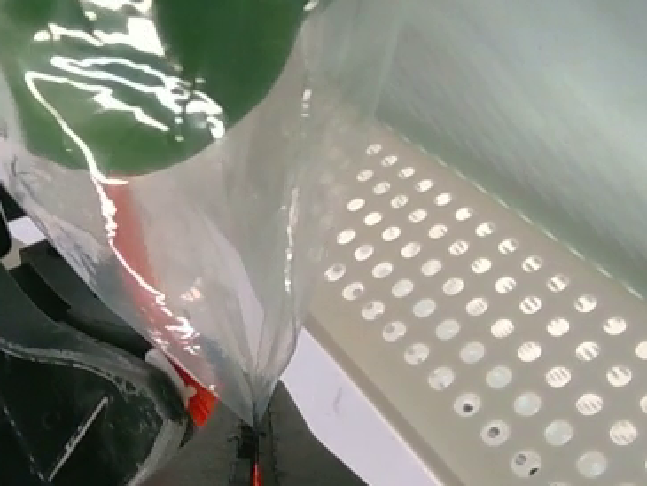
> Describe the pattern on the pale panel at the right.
Rows of round holes
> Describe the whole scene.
A shiny, clear plastic bag with a large green area at its top fills much of the left side and gathers to a point near the bottom. Behind it on the right is a pale surface with many round holes, next to a smooth grey-green surface. Dark parts and a bit of bright orange-red show at the lower left.
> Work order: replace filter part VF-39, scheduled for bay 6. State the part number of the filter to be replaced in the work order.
VF-39
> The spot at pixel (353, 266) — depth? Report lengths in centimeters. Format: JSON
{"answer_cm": 24.8}
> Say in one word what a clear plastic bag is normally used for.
Packaging
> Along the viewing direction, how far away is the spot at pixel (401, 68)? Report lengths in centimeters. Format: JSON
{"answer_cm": 26.2}
